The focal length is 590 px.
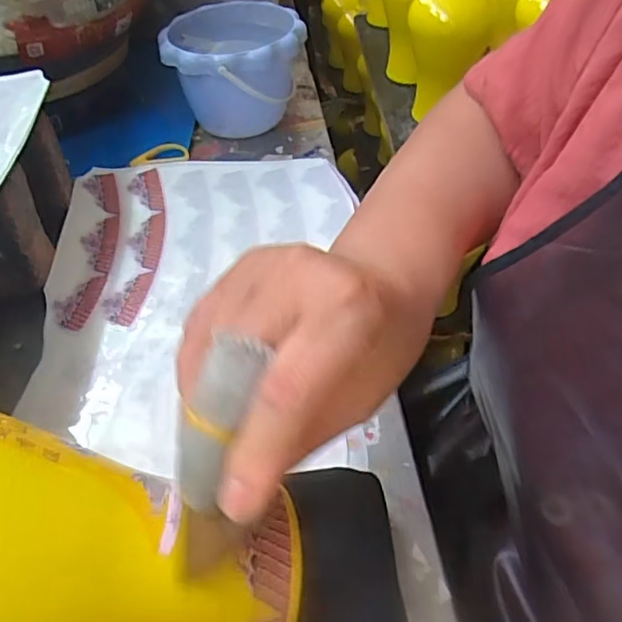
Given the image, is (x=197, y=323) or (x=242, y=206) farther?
(x=242, y=206)

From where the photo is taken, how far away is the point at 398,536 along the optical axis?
0.38 meters

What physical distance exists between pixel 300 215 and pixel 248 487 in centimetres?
40.1

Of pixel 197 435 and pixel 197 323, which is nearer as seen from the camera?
pixel 197 435

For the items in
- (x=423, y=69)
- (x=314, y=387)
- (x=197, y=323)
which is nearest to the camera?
(x=314, y=387)

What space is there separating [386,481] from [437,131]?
0.725 feet

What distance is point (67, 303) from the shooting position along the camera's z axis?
493 mm

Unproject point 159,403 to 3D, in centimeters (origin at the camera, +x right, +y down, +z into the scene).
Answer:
(-10.9, 6.5, 42.6)

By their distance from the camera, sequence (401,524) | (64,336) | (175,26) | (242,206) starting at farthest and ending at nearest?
(175,26)
(242,206)
(64,336)
(401,524)

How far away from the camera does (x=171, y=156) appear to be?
0.62 metres

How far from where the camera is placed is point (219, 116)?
0.64 meters

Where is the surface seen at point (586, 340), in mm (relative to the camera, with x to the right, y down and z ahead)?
(105, 10, 244)

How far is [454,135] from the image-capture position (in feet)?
1.18

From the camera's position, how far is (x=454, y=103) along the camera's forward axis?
37.8 cm

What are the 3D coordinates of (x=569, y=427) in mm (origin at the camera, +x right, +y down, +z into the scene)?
(99, 44, 249)

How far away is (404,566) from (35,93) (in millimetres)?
450

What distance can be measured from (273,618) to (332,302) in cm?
12.9

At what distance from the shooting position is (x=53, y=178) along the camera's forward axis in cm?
51.8

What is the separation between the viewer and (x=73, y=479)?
0.23 m

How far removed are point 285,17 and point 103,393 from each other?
467 millimetres

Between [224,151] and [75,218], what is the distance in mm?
186

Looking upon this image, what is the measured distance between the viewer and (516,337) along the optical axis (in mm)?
276

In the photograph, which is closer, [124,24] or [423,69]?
[124,24]
